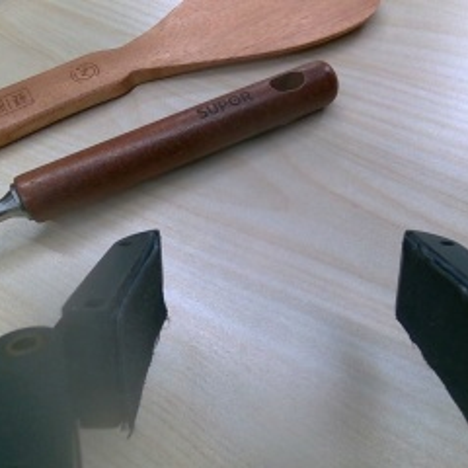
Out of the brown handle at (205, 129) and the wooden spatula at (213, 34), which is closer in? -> the brown handle
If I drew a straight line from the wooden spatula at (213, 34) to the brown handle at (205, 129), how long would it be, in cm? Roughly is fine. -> 6 centimeters
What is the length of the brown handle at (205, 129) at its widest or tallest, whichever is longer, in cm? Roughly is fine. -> 12 centimeters
